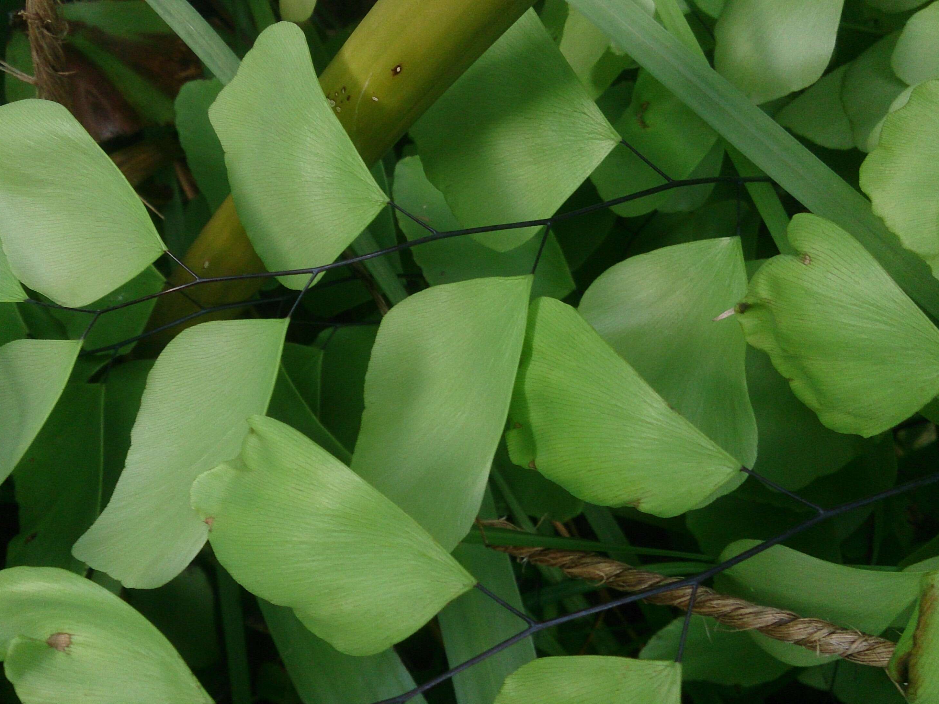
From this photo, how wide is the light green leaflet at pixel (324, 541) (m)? ~0.026 metres.
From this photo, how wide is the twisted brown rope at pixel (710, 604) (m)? ~0.006 metres.
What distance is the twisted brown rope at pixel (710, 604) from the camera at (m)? ~0.186 metres.
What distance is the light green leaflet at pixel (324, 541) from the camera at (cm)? ~15.4 centimetres.
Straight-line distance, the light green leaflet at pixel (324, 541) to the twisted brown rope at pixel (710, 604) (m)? ~0.086 metres.
